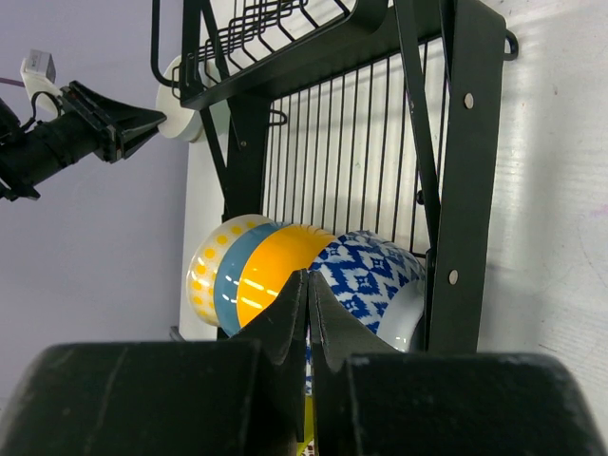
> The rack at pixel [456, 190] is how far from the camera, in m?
0.198m
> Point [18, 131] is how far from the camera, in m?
0.438m
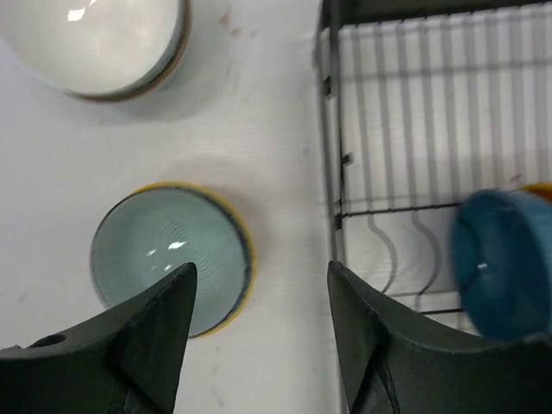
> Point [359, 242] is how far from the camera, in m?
0.299m
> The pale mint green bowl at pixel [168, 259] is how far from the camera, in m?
0.300m
